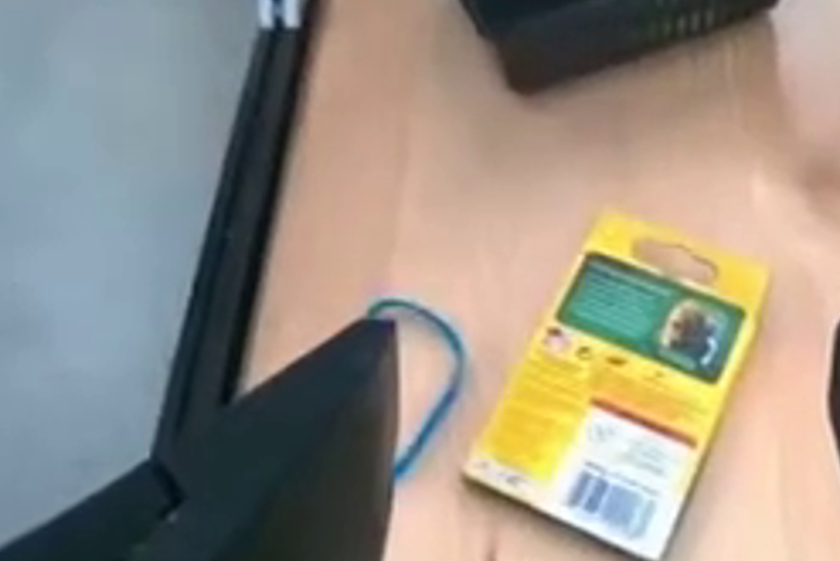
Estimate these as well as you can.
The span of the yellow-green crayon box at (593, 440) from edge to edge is 2.7 in.
